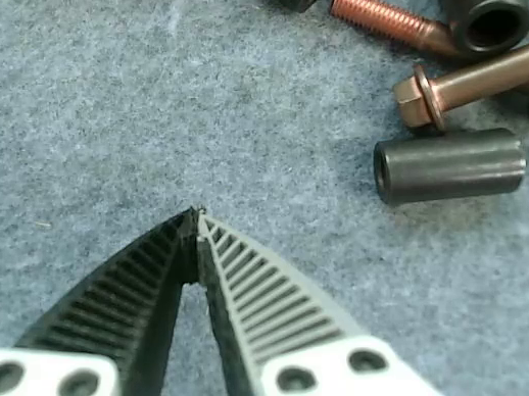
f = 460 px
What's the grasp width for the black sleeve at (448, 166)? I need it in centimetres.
1.7 cm.
